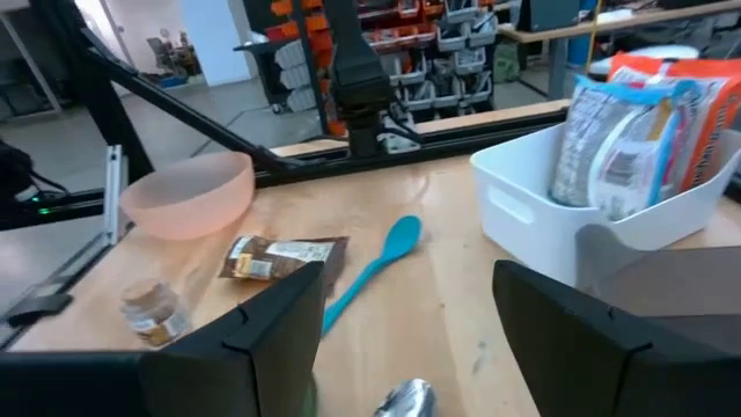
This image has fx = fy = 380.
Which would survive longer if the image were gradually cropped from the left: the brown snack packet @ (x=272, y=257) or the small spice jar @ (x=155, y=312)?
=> The brown snack packet
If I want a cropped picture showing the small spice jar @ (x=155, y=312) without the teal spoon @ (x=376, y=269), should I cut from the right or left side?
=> Right
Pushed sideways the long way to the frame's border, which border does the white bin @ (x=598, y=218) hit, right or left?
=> Left
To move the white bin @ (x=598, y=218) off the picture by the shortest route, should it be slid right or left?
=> Right
